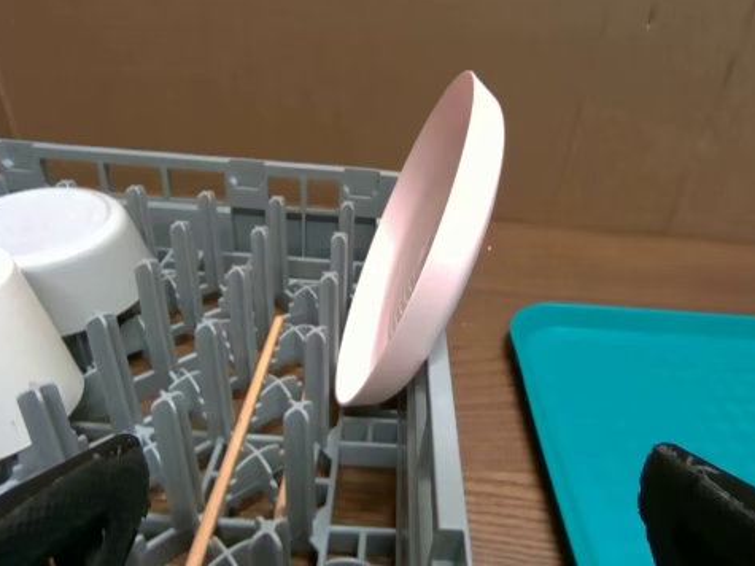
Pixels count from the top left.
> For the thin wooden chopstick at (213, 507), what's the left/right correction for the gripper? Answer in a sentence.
I need to move sideways to line up with the thin wooden chopstick at (213, 507), and the move is 81 mm to the left.
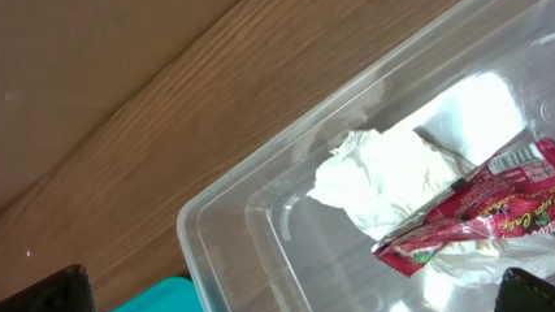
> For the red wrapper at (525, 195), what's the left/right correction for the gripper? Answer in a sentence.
I need to move sideways to line up with the red wrapper at (525, 195), and the move is 138 mm to the right.
